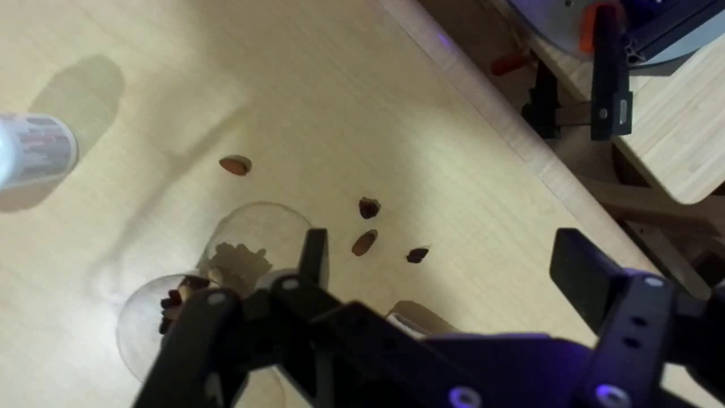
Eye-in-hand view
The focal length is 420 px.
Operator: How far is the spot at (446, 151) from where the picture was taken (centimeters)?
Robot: 32.7
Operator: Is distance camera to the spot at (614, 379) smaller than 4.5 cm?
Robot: No
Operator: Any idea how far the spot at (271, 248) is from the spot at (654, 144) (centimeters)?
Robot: 33.8
